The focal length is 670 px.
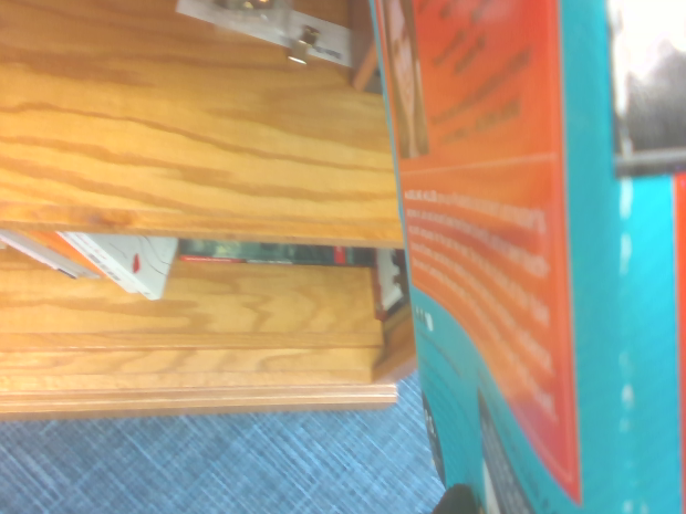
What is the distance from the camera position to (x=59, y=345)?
91.7cm

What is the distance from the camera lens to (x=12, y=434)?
0.956m

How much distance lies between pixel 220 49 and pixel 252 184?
0.503ft

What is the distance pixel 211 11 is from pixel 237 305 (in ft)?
1.503

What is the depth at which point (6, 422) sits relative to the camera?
95.8 cm

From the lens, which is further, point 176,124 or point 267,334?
point 267,334

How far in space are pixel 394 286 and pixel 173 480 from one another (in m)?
0.437

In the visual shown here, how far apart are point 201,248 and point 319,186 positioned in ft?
1.257

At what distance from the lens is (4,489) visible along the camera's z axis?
3.043 feet

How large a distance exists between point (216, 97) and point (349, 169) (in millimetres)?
151

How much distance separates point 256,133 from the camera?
0.672 metres

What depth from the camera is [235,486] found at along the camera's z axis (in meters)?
1.027

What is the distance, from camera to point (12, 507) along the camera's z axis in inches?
36.31

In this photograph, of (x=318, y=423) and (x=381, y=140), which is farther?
(x=318, y=423)

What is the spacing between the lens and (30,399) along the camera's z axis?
0.908m

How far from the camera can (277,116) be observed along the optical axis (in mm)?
688

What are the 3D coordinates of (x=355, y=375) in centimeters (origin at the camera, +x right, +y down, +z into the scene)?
(2.0, 18.7, 105.8)

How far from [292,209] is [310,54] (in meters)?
0.188

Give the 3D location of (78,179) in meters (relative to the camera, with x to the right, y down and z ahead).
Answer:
(-0.232, -0.068, 0.593)

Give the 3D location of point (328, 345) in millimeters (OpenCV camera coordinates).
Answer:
(-23, 139, 1049)

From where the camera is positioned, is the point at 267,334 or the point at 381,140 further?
the point at 267,334
